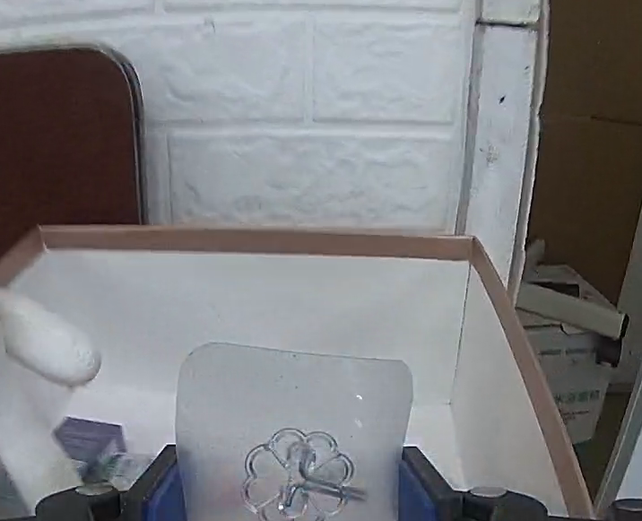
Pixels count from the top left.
Who's closer to the camera, the spot at 171,311 or the spot at 614,275?

the spot at 171,311

How much extra distance from the camera does the spot at 609,282 have compared with the spot at 395,320?

about 109.9 cm

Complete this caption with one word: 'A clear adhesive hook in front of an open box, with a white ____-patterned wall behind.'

Brick

distance camera the box at 502,310

about 30.5 cm

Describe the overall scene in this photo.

A clear plastic piece with a flower-shaped base and a metal hook is in the foreground, between dark and blue gripper parts. Behind it is an open box with a white interior and a brownish rim, with a white rounded object and a small purple item toward the left. In the background are a white brick-patterned wall, a dark reddish-brown panel and a cluttered area with cardboard on the right.

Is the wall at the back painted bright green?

No, the wall at the back is white.

